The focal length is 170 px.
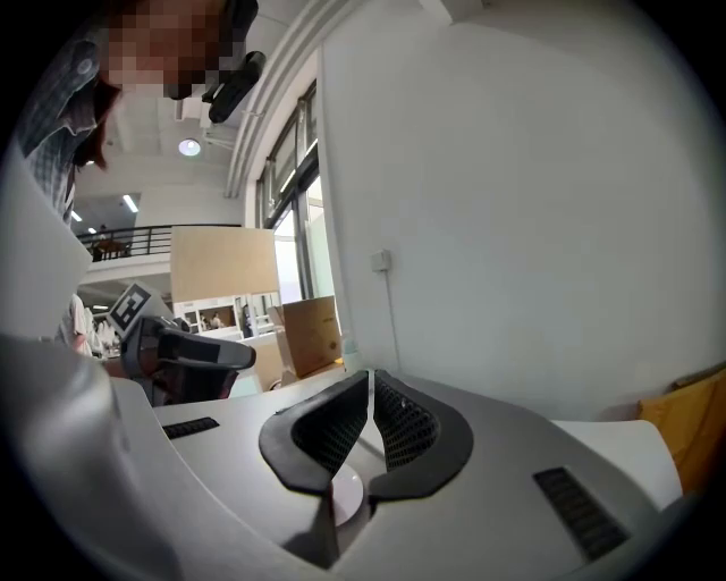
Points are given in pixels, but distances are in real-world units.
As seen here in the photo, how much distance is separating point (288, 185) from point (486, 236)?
8.051 ft

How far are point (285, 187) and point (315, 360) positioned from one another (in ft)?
7.704

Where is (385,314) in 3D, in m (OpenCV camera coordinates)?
(0.071, 0.113, 0.764)

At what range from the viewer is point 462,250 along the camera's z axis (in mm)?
503

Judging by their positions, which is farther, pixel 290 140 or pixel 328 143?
pixel 290 140

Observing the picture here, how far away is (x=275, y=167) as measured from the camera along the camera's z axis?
9.716 feet

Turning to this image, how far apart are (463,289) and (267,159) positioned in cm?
491.7

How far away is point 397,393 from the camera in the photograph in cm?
8.1

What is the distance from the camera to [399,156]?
603 mm

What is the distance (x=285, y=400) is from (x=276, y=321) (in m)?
0.491

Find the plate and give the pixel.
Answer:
[346,494]

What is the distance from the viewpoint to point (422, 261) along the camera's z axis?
60.7 cm

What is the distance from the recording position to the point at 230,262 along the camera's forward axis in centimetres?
129.9

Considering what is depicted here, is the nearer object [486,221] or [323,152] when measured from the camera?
[486,221]

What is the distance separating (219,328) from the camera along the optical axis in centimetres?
262.1

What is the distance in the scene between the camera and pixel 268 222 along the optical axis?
278.1 cm

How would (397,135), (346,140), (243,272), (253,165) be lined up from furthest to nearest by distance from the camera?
(253,165) → (243,272) → (346,140) → (397,135)

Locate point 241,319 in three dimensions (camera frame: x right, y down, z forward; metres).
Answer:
(-2.605, 0.599, 2.973)
